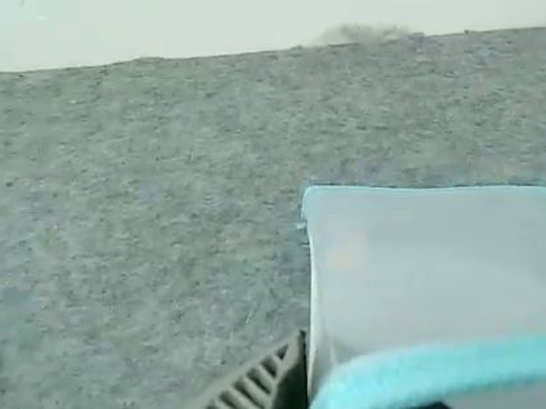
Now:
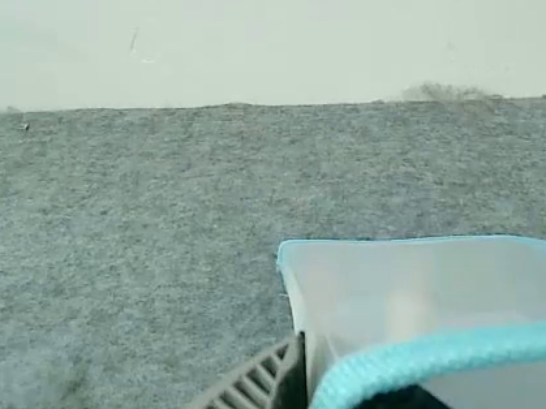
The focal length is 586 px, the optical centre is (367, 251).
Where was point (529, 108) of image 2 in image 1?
[451, 45]
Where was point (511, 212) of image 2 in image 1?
[435, 153]
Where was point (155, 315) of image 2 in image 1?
[72, 288]
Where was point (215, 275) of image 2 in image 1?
[134, 241]
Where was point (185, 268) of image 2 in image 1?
[101, 237]
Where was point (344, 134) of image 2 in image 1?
[263, 84]
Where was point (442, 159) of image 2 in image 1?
[365, 103]
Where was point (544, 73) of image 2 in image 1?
[464, 7]
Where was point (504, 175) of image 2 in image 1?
[428, 115]
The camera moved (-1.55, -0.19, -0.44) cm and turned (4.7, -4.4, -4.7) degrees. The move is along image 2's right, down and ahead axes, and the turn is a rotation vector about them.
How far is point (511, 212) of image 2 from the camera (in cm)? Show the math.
Same point in image 1: (435, 153)
Lens distortion: small
Corrected for the turn = (435, 153) rotated by (-4.7, 4.4, 4.7) degrees = (486, 209)
Shift in x = 486 − 511 = -25 px
Pixels from centre = 486 − 367 = 119 px
Depth = (focal length × move right − pixels from centre × move ahead) / shift = (586 × (-1.55) − 119 × (-0.44)) / (-25) = (-908.3 − (-52.36)) / (-25) = -855.94 / (-25) = 34.2 cm
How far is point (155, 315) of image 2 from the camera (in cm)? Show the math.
Same point in image 1: (72, 288)
Lens distortion: small
Corrected for the turn = (72, 288) rotated by (-4.7, 4.4, 4.7) degrees = (121, 313)
Shift in x = 121 − 155 = -34 px
Pixels from centre = 121 − 367 = -246 px
Depth = (focal length × move right − pixels from centre × move ahead) / shift = (586 × (-1.55) − (-246) × (-0.44)) / (-34) = (-908.3 − 108.24) / (-34) = -1016.54 / (-34) = 29.9 cm
